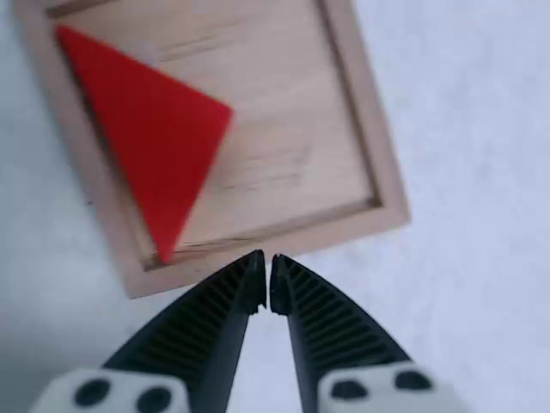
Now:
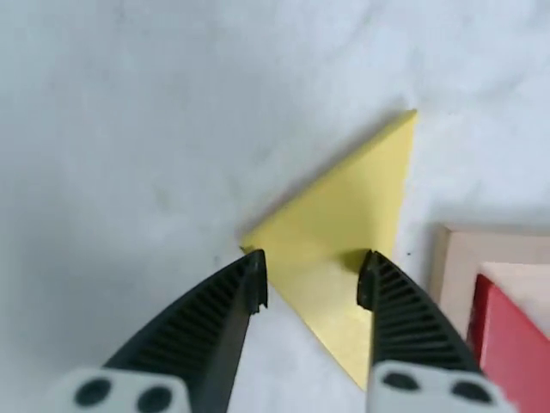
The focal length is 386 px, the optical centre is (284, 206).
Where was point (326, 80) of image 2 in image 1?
out of view
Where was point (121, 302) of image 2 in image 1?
out of view
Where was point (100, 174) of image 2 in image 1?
out of view
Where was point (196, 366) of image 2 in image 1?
on the gripper
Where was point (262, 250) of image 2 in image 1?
moved
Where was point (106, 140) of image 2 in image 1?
out of view
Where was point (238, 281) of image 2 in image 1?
on the gripper
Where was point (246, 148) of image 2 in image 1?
out of view
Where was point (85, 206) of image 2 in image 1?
out of view
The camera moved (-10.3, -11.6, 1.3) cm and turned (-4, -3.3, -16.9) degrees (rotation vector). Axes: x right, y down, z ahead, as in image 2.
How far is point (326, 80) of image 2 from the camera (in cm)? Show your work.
Same point in image 1: out of view, so can't triangulate
Estimated depth ~ 12.6 cm
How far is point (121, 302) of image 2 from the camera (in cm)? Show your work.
Same point in image 1: out of view, so can't triangulate
Estimated depth ~ 14.8 cm
